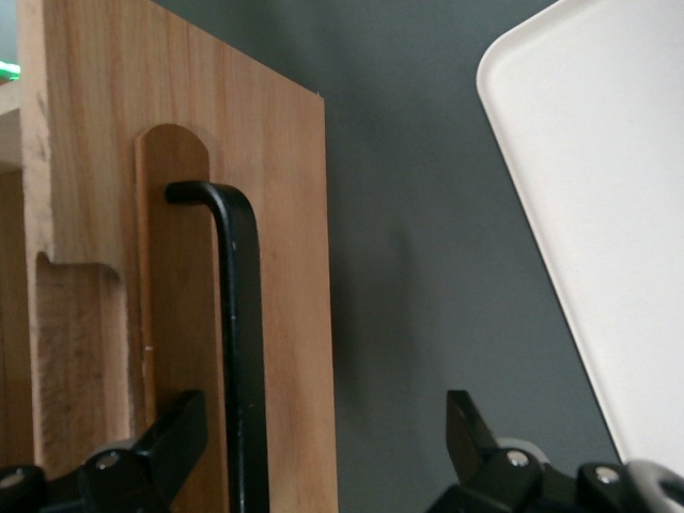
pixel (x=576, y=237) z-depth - 0.31 m
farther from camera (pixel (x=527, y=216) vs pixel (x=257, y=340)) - pixel (x=527, y=216)
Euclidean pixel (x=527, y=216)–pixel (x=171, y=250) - 0.27 m
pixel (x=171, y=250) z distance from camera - 0.15 m
